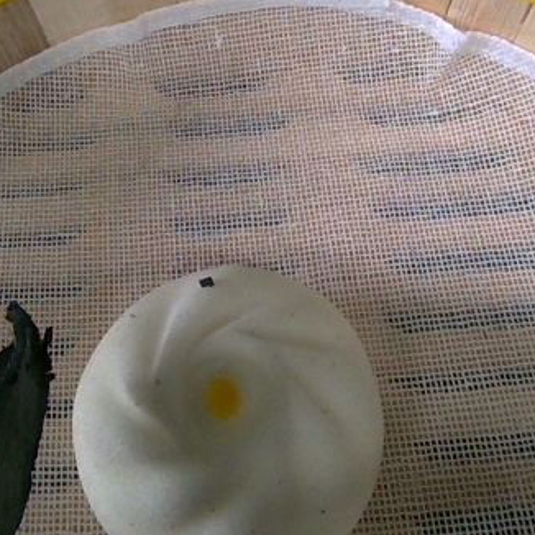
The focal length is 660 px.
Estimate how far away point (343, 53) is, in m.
0.164
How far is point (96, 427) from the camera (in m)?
0.109
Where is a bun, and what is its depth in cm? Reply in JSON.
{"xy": [315, 329], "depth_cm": 11.6}
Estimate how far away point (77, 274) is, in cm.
14.9
